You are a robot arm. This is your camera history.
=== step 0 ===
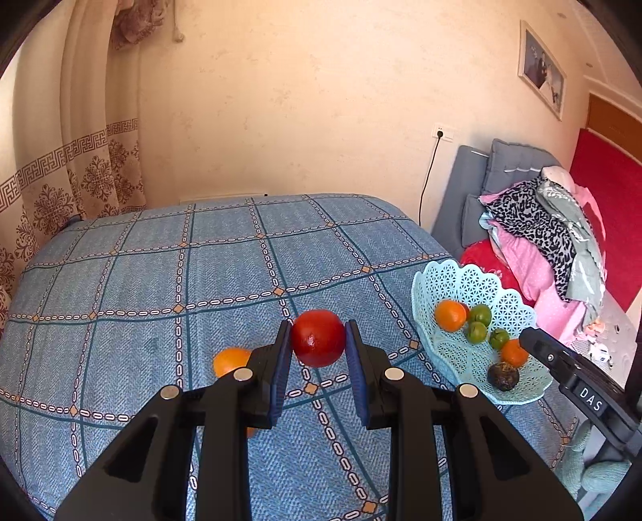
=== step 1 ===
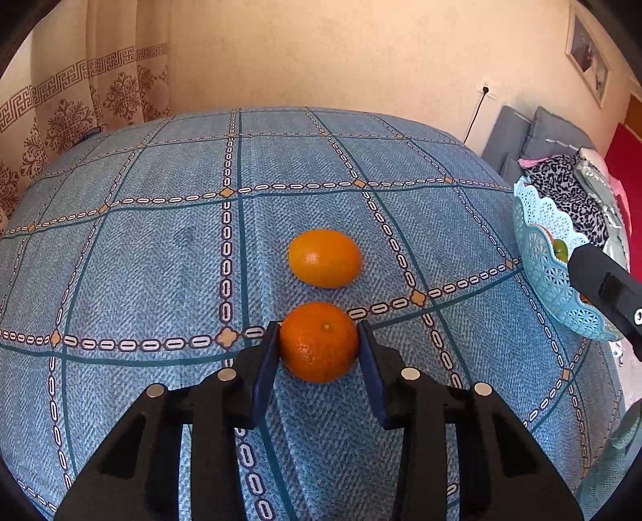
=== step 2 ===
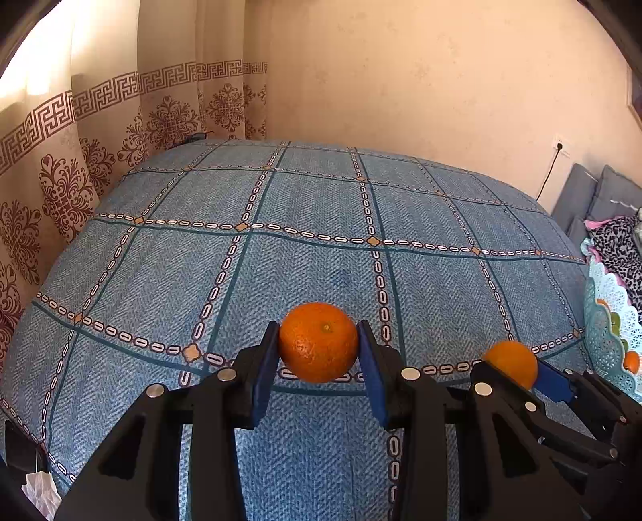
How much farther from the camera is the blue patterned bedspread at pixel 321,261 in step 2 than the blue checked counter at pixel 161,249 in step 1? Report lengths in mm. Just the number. 57
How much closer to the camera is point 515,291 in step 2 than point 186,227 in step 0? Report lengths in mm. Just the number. 182
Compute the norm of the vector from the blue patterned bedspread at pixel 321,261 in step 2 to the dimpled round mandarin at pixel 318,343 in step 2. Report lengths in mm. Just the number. 114
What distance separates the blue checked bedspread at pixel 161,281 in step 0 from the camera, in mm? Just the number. 279
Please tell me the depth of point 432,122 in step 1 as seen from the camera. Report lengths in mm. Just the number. 1016
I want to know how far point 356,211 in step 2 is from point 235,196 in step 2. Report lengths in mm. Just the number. 136
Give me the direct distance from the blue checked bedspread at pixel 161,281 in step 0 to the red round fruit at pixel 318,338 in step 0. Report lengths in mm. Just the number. 269
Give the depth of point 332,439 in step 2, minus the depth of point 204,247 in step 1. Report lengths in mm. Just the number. -46
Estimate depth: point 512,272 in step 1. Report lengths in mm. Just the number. 187
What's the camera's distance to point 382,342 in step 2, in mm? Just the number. 163
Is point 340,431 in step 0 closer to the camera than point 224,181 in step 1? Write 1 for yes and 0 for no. 1
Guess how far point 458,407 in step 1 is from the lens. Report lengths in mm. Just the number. 62
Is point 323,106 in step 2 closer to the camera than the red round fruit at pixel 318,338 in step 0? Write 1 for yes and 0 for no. 0
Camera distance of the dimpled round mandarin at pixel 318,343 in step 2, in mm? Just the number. 101
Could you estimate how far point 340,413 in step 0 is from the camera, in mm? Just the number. 194
